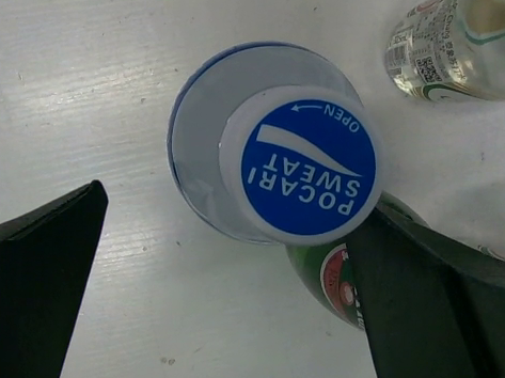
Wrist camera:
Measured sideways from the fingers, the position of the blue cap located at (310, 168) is 1.9cm to the right.
